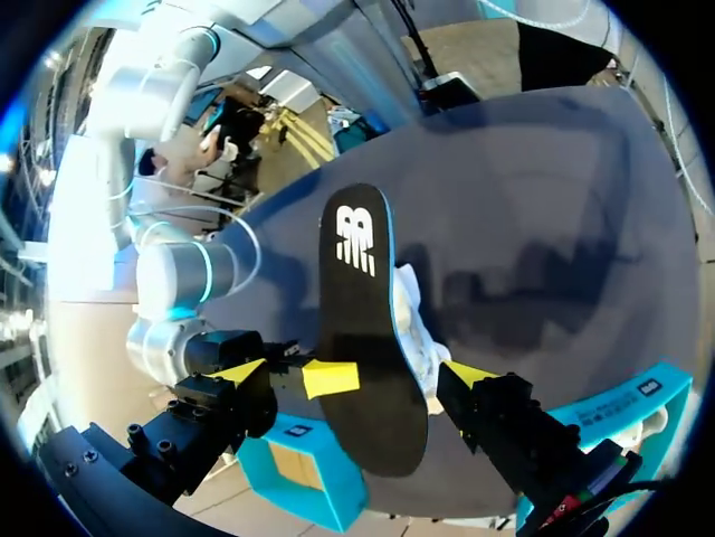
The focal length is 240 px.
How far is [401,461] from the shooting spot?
0.150 m

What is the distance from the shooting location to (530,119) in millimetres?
305

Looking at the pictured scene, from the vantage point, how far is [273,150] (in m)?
1.921

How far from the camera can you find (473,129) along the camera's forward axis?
0.374 m

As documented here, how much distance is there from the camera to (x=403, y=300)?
0.351 m

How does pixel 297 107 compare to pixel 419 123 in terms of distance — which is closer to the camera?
pixel 419 123

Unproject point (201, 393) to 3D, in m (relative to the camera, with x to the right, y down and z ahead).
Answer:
(-0.053, 0.041, 0.061)

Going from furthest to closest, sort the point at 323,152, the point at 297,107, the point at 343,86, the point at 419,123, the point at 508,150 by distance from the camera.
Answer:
the point at 297,107 > the point at 323,152 > the point at 343,86 > the point at 419,123 > the point at 508,150

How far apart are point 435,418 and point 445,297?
0.245 meters

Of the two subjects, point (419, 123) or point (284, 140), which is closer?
point (419, 123)

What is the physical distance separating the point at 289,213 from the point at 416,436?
591 millimetres

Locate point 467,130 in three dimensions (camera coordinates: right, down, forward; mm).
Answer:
(230, -295, 380)

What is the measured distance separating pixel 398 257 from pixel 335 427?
1.100 ft

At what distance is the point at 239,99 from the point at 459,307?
2912mm

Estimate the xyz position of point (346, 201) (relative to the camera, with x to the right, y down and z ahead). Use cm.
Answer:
(-0.7, -5.9, 18.6)

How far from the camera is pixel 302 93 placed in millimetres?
1535

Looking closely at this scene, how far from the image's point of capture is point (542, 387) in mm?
287

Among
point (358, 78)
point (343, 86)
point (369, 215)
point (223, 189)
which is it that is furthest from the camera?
point (223, 189)

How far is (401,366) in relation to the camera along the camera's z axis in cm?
15.4

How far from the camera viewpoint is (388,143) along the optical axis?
1.549ft

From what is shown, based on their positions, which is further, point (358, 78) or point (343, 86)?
point (343, 86)

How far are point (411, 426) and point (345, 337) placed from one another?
87mm

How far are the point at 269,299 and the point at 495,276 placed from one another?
55.6 cm
